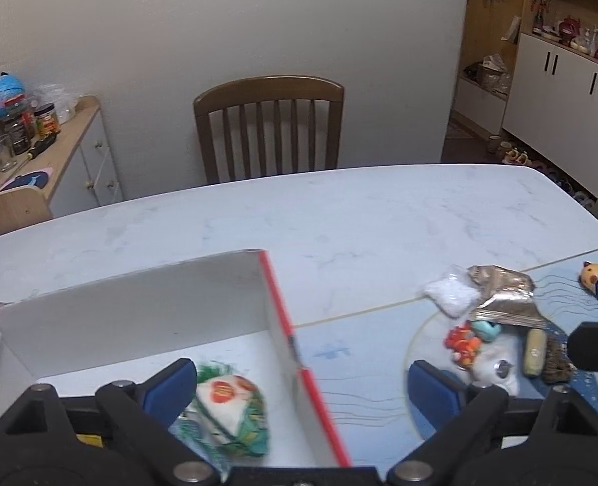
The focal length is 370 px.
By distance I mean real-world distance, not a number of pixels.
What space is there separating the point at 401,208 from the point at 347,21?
839 mm

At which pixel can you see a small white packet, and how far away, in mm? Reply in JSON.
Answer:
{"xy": [450, 293], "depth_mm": 392}

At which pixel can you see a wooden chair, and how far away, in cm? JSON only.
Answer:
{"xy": [268, 128], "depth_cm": 115.0}

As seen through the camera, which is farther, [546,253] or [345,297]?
[546,253]

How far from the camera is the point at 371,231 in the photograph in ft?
1.665

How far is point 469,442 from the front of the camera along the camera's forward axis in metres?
0.065

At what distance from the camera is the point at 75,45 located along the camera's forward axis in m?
0.848

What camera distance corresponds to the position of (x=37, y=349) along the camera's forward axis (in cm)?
29.2

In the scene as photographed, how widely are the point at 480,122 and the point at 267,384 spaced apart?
9.770ft

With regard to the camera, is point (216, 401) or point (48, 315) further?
point (48, 315)

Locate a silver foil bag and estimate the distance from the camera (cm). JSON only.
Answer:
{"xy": [506, 301], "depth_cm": 35.9}

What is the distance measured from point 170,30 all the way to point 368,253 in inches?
36.03

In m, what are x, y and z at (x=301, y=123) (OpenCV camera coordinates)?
(0.006, -0.384, 1.155)

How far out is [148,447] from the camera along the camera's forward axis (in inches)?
2.53

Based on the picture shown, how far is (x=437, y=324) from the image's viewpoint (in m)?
0.383

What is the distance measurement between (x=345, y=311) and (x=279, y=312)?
15.0 centimetres

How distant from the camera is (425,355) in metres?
0.352

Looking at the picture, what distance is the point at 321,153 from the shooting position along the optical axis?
122.0 cm

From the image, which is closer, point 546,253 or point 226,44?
point 546,253

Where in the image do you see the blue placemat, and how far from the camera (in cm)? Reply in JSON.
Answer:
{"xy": [352, 361], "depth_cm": 34.8}

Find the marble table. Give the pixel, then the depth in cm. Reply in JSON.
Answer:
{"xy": [362, 216], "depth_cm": 53.5}

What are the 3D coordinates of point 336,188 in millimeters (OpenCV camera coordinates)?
(60, -88, 592)

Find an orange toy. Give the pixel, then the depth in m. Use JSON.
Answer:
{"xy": [462, 345], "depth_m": 0.345}
